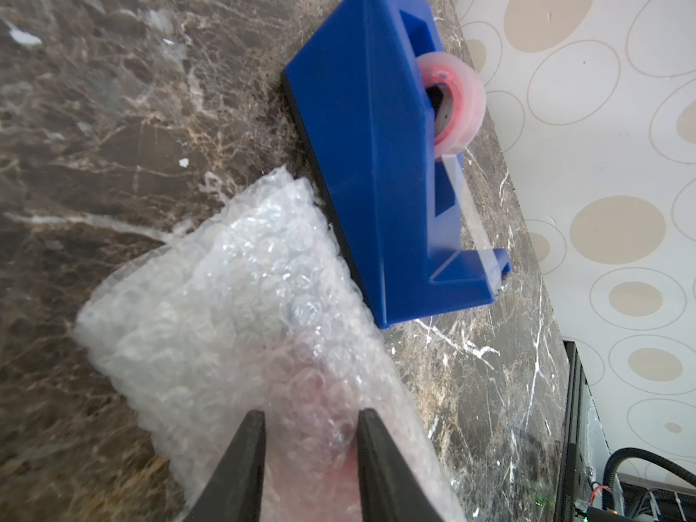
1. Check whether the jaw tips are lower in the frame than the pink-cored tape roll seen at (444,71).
Yes.
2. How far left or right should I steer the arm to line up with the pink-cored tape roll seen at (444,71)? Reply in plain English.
The side-to-side move that centers the gripper on the pink-cored tape roll is 6.0 cm right.
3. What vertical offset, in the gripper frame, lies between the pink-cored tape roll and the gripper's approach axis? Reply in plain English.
The tool-frame vertical offset from the gripper line to the pink-cored tape roll comes out to 9.9 cm up.
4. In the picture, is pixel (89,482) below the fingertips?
Yes.
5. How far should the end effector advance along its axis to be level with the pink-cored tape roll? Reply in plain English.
Counting only the direction the gripper points, the pink-cored tape roll is ahead of the jaw tips by 8.9 cm.
